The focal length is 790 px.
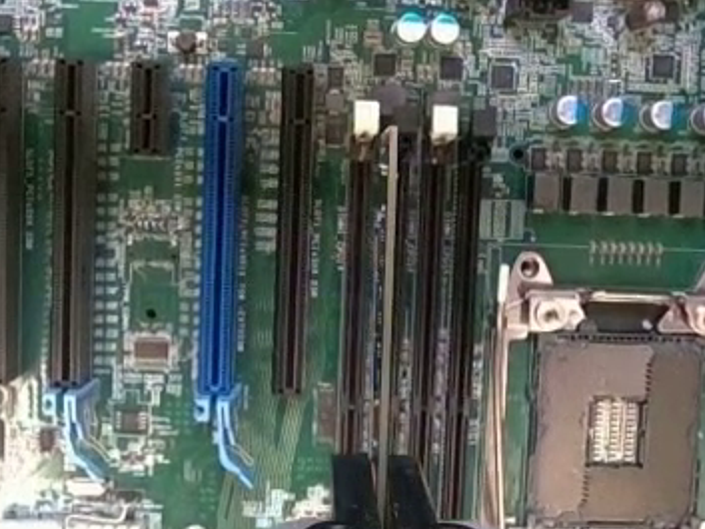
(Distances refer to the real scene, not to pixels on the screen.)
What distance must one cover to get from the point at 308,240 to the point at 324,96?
0.133 feet

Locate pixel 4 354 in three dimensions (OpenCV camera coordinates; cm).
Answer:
(-9.5, 2.5, 21.2)

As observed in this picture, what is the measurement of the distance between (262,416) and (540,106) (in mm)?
119

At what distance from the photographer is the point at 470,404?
0.228 metres

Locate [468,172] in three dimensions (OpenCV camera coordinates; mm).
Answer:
(32, -26, 219)

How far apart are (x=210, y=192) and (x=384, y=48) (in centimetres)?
6.3

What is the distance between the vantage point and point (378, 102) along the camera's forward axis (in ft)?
0.668

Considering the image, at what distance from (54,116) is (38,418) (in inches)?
3.39

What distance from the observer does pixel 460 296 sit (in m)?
0.223

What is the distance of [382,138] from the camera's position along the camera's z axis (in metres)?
0.214

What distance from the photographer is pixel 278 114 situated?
0.219 meters

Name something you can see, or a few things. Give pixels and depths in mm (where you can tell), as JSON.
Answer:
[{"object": "ram", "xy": [388, 272]}, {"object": "CPU socket", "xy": [616, 422], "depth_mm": 233}]

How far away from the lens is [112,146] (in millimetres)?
217

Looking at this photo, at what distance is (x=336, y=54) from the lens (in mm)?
219

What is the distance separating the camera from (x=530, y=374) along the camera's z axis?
9.04 inches
